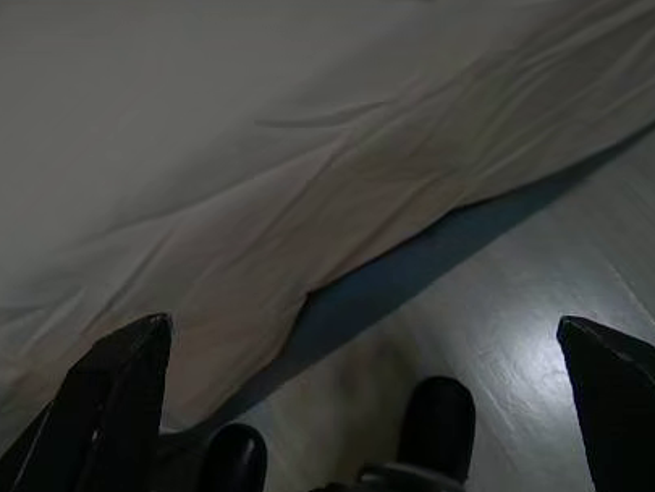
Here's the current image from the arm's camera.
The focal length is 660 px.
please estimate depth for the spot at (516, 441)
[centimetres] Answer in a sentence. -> Relative to the camera, the spot at (516, 441) sits at a depth of 62.6 cm.
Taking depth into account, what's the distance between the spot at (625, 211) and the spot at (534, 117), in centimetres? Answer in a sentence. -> The distance separating the spot at (625, 211) and the spot at (534, 117) is roughly 30.3 cm.
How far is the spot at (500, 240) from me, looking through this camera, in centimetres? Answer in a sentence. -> The spot at (500, 240) sits 66.7 cm from the camera.
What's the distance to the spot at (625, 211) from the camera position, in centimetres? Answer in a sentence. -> The camera is separated from the spot at (625, 211) by 64.5 cm.
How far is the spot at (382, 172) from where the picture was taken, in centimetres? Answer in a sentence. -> In camera coordinates, the spot at (382, 172) has a depth of 34.4 cm.
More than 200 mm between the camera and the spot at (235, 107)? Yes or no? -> Yes
